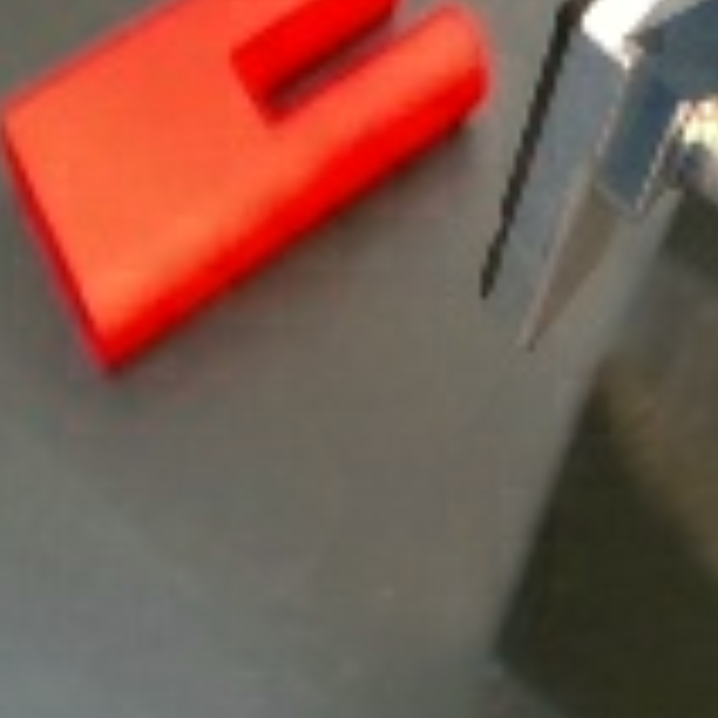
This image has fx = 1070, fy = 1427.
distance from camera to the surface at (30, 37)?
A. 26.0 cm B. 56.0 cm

A.

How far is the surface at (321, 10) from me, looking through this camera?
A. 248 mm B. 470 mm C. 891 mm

A.

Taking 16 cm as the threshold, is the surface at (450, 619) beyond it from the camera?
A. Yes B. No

A.

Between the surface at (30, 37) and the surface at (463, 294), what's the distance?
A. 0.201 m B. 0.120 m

B.

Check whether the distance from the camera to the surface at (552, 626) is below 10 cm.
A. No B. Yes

A.

